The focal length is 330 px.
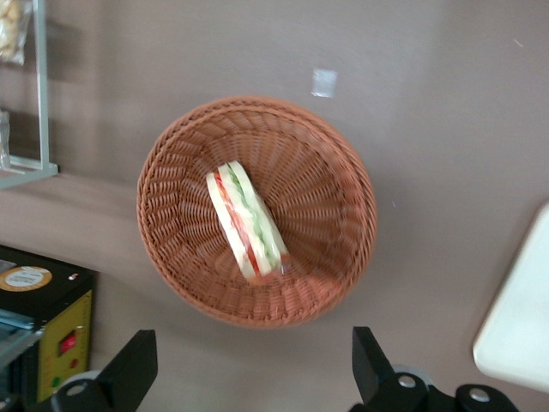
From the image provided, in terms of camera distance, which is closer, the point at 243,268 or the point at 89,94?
the point at 243,268

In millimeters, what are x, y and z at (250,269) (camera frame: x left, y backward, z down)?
(28, -361, 64)

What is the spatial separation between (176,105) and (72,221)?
245 mm

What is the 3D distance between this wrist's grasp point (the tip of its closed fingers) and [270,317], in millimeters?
297

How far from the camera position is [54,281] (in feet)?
1.546

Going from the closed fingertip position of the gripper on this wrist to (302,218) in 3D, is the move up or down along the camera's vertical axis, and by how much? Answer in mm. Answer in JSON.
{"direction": "up", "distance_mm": 43}

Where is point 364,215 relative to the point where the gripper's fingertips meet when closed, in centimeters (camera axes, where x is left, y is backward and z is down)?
(-11.3, -22.3, -4.7)

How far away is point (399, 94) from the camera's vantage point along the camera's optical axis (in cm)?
39.8

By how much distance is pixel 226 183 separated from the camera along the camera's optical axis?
0.399m

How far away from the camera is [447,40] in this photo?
0.376m

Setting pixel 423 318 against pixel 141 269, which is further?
pixel 141 269

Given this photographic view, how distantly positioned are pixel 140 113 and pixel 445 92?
15.17 inches

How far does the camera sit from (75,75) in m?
0.439

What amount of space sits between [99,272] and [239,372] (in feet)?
0.906

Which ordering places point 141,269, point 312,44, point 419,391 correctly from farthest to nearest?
point 141,269, point 312,44, point 419,391

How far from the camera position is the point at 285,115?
364 millimetres

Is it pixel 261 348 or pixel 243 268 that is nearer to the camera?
pixel 243 268

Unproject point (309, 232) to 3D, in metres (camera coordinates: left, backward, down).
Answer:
(-0.043, -0.445, 0.028)

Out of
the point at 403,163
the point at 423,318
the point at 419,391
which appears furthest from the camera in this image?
the point at 423,318

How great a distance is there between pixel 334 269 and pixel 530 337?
299 millimetres

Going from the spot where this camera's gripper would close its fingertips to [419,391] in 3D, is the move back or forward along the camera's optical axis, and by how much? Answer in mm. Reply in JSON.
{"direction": "back", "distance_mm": 67}

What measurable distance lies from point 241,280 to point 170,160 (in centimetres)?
19.2

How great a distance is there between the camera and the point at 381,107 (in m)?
0.404

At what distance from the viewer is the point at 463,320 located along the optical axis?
47.0 cm

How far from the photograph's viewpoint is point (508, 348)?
0.471m

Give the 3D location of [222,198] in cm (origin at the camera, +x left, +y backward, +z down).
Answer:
(6.4, -39.1, -1.4)

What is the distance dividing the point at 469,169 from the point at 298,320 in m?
0.289
